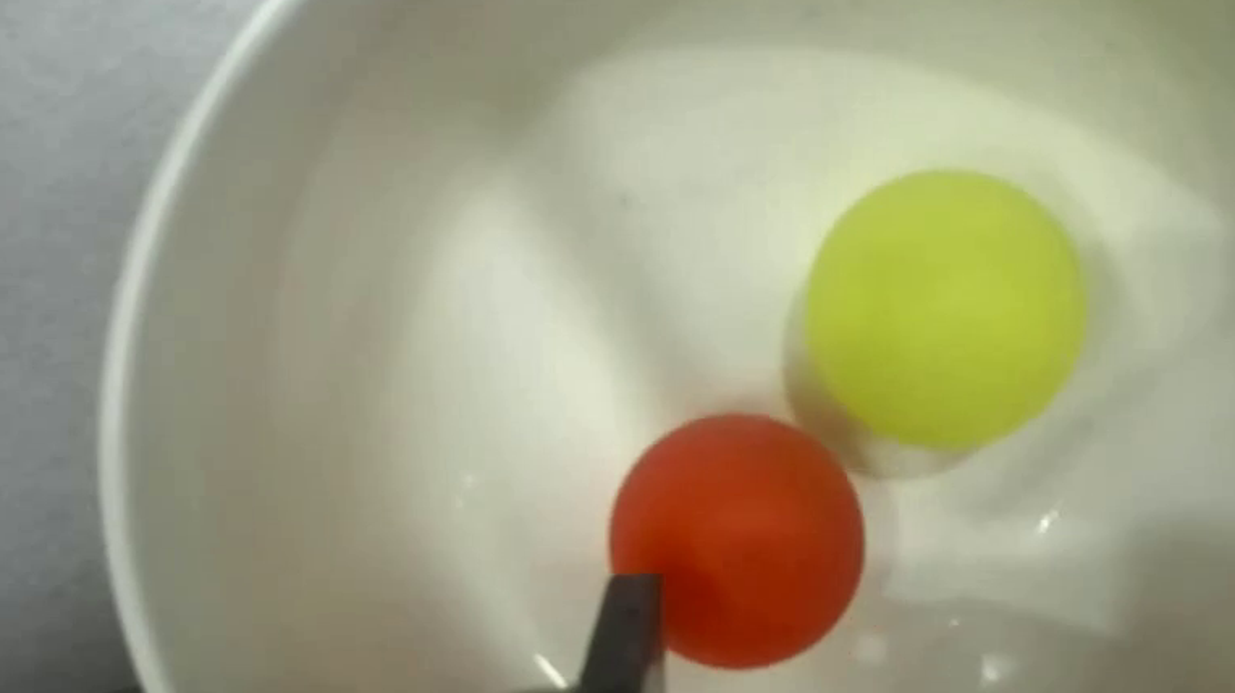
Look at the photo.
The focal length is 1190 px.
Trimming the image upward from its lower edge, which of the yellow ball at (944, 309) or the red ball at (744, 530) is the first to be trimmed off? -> The red ball
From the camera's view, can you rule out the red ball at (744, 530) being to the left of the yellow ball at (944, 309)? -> No
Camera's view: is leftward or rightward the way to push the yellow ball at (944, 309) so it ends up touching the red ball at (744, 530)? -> Leftward
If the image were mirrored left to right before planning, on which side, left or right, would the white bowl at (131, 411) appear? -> Right
